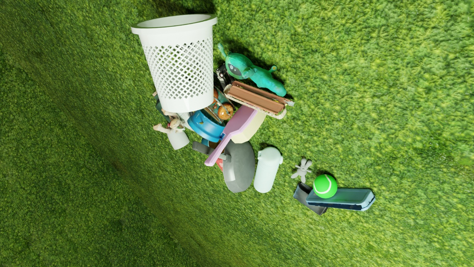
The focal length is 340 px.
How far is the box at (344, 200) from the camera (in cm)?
94.1
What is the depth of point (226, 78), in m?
0.907
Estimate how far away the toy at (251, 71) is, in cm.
81.1
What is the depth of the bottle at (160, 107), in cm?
124.9
